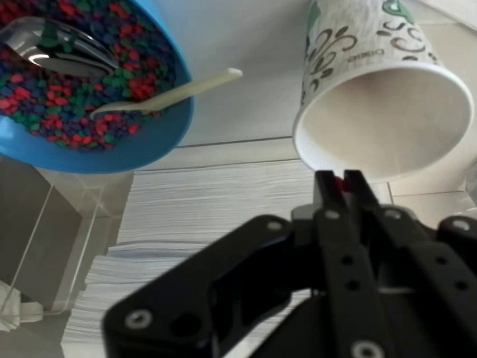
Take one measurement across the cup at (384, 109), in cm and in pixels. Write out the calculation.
True size ≈ 10.4 cm
Edges: (375, 182), (399, 0)
Size in pixels = √((399 − 375)² + (182 − 0)²) = 184 px
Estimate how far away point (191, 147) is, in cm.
38.8
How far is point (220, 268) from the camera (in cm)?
9.9
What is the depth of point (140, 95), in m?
0.284
